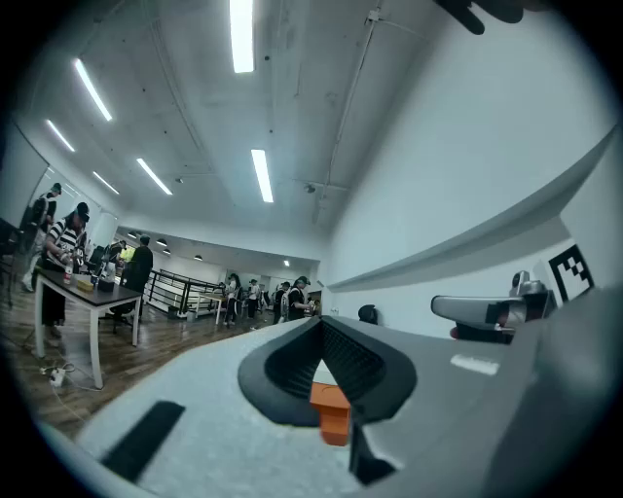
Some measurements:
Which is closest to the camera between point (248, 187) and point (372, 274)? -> point (372, 274)
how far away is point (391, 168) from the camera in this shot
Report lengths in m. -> approximately 1.21 meters
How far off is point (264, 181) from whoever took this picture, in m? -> approximately 2.20 meters
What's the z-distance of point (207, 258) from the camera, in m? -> approximately 4.70 meters
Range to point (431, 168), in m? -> approximately 0.72 meters
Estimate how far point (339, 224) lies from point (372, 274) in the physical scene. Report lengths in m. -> approximately 1.68 meters
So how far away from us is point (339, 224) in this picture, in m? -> approximately 3.03 meters
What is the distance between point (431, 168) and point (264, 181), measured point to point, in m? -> approximately 2.22 meters
